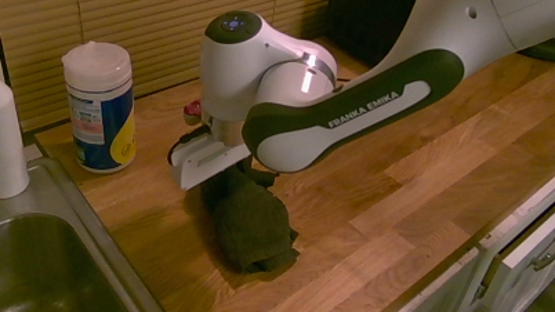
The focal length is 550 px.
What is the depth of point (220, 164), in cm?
81.7
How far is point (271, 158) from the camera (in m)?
0.636
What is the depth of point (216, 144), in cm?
77.9
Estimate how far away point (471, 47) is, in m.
0.553
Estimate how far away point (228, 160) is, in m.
0.824
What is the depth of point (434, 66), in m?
0.548
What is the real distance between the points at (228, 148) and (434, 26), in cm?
36.6
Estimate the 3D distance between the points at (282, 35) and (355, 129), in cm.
16.0
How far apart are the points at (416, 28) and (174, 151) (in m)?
0.363
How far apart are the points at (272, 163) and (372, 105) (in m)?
0.138
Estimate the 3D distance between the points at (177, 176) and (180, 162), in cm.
3.2
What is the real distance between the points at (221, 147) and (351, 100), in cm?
26.6
